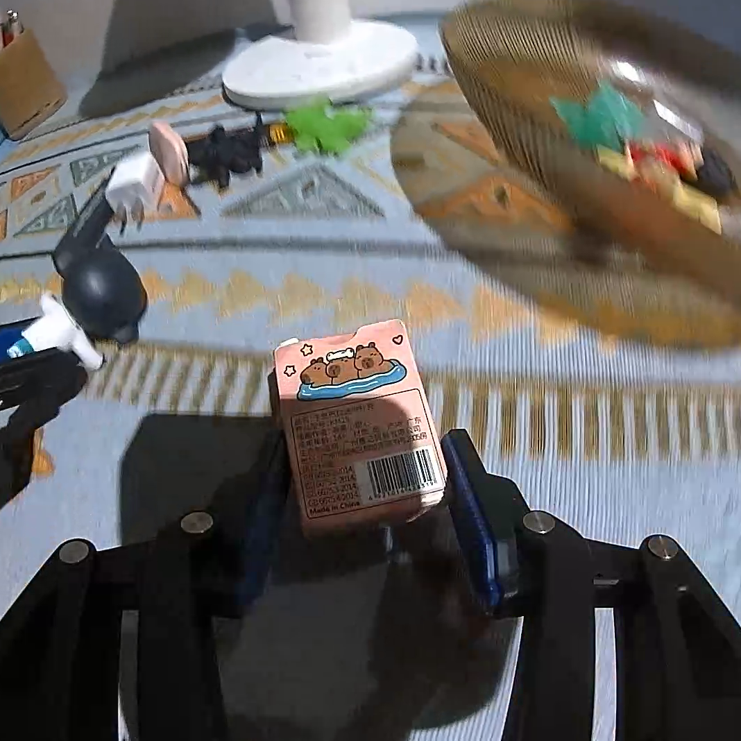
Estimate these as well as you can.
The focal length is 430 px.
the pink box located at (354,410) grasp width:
4 cm
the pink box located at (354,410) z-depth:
11 cm
